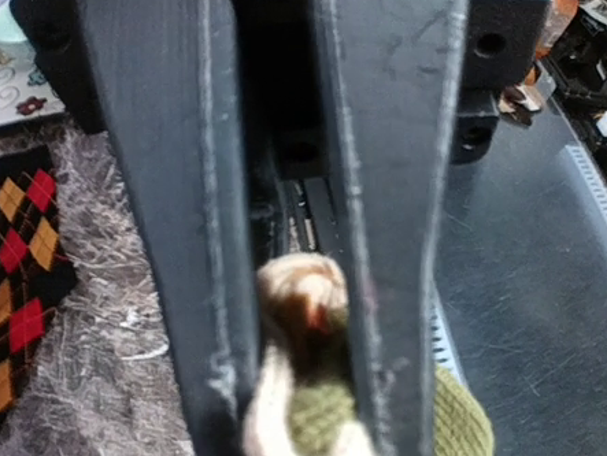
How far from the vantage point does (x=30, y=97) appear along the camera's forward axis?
1.601ft

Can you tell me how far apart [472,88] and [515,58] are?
0.013 metres

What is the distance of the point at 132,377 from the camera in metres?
0.370

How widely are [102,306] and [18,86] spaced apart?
316 mm

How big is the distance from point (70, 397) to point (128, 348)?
0.068 m

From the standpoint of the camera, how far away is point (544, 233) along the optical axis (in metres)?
0.542

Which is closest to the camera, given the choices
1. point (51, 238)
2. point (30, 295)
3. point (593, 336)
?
point (30, 295)

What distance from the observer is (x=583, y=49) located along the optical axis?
91.51 inches

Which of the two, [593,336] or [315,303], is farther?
[593,336]

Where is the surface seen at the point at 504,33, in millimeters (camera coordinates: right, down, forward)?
(36, -35, 75)

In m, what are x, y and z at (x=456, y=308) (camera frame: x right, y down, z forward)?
(0.157, 0.083, 0.461)

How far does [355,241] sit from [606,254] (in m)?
0.648

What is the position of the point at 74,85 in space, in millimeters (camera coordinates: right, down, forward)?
(-43, -27, 80)

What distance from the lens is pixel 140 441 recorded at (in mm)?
343

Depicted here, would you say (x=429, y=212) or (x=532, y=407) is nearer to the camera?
(x=429, y=212)

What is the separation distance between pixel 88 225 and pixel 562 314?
52.7cm

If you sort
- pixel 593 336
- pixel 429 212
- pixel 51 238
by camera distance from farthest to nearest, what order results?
pixel 593 336
pixel 51 238
pixel 429 212

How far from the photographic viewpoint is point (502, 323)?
18.17 inches

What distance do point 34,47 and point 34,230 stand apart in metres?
0.409

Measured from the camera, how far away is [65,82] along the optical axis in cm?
7.8

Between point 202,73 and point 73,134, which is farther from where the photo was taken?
point 73,134

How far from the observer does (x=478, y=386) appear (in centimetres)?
41.9

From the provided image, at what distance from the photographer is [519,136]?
63.3 centimetres
